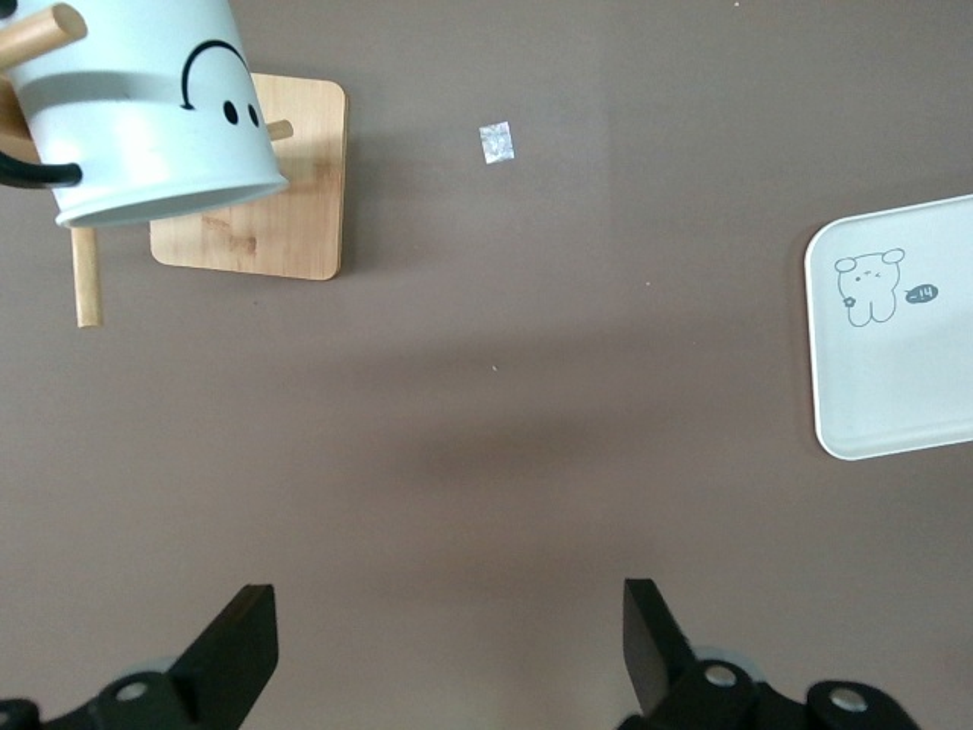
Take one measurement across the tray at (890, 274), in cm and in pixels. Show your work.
True span ≈ 21.7 cm
Edge pixels: (889, 212), (889, 453)
Span in pixels = 453 - 212 = 241 px
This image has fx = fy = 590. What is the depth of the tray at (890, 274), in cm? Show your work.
Distance from the camera = focal length × true span / span in pixels = 590 × 21.7 / 241 = 53.1 cm
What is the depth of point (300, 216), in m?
0.494
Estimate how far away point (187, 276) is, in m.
0.514
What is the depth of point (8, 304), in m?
0.520
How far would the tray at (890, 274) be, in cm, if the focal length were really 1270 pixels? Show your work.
Distance from the camera = focal length × true span / span in pixels = 1270 × 21.7 / 241 = 114.4 cm
